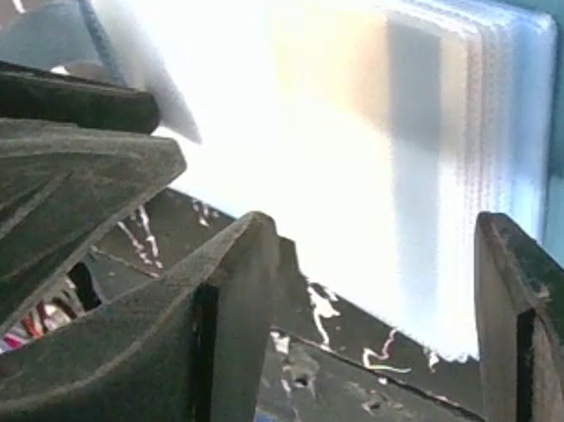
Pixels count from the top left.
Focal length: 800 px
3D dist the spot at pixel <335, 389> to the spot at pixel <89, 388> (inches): 9
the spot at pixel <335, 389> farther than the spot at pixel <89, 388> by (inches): 9
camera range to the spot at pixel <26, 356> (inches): 3
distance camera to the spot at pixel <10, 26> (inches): 10
